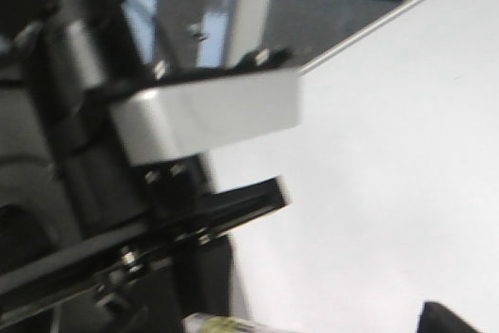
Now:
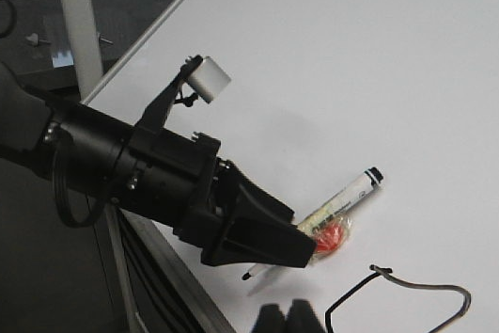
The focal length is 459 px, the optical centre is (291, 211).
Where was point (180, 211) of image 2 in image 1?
moved
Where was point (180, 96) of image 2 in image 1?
moved
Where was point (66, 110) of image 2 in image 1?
moved
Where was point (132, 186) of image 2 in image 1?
moved
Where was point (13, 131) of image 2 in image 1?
moved
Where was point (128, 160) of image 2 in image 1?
moved
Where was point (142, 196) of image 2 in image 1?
moved
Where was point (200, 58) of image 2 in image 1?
moved
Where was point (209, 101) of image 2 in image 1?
moved
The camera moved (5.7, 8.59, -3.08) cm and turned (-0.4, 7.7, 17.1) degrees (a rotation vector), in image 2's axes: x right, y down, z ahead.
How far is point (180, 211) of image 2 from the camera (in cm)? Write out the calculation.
Match in image 1: it moved, so can't triangulate
Depth ≈ 29.3 cm
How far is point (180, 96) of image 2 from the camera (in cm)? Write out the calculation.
Match in image 1: it moved, so can't triangulate
Depth ≈ 32.4 cm
